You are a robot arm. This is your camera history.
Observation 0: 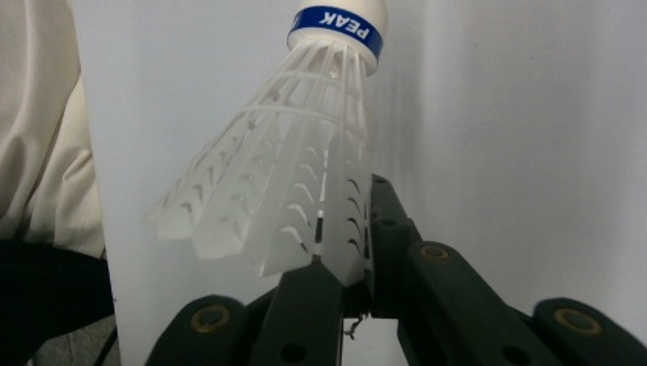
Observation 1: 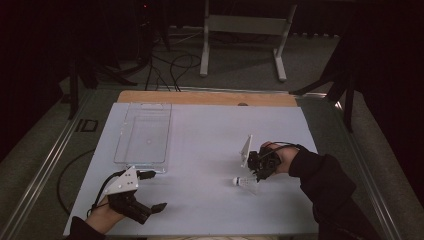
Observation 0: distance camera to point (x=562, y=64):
0.137 metres
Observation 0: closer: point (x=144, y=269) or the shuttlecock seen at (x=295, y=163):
the shuttlecock seen at (x=295, y=163)
